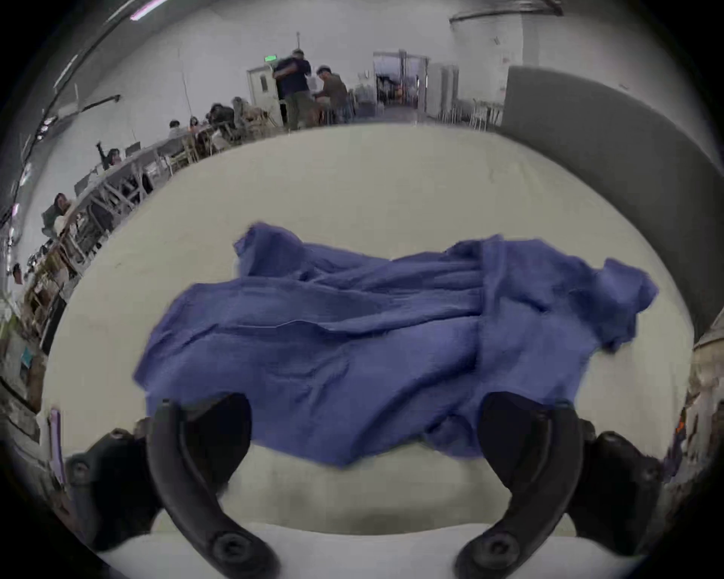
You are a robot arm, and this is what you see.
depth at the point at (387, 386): 12.9 cm
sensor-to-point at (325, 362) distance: 14.6 cm
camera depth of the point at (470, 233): 24.0 cm
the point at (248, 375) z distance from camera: 13.3 cm
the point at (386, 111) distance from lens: 541.2 cm
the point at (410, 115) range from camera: 484.8 cm
